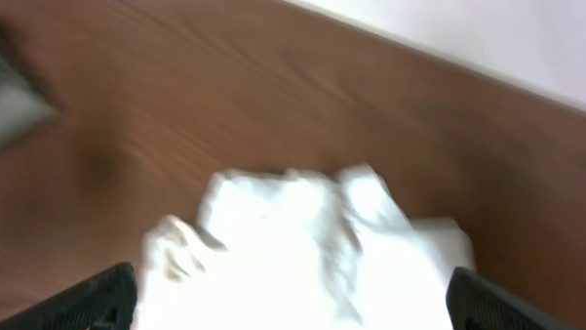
the white cloth located at (347, 283) L-R distance from jaws = right 6 cm
camera range to the white cloth located at (347, 283) = 35 cm
